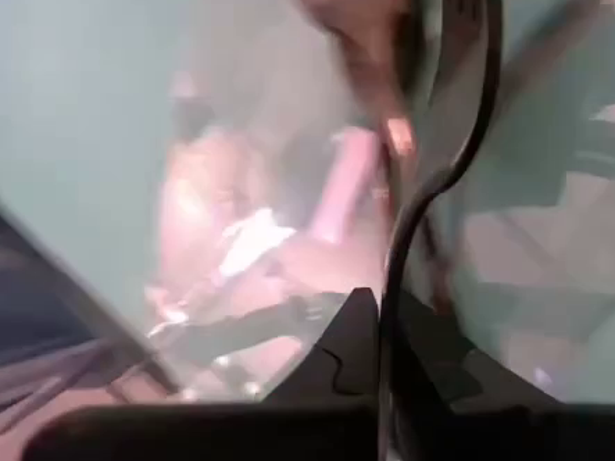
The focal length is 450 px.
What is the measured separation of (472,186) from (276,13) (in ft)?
0.241

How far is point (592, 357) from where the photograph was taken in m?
0.130

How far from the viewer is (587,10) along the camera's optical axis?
3.74 inches

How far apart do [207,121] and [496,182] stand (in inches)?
3.71

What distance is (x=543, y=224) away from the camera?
0.118 metres

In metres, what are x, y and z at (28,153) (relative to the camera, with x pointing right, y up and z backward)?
(-0.118, 0.033, -0.200)

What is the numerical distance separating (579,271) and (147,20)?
15.1 centimetres

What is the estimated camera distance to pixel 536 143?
11.1cm

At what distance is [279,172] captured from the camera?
5.88 inches

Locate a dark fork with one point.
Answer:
(447,107)

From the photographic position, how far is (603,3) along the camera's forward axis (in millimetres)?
93

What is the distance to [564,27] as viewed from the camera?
98 millimetres

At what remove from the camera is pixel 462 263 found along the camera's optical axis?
0.135 metres

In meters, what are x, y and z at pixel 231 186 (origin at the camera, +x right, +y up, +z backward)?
(-0.026, 0.015, -0.161)

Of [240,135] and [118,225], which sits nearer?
[240,135]

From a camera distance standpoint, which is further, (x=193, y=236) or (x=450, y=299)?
(x=193, y=236)

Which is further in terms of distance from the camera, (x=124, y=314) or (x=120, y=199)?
(x=124, y=314)
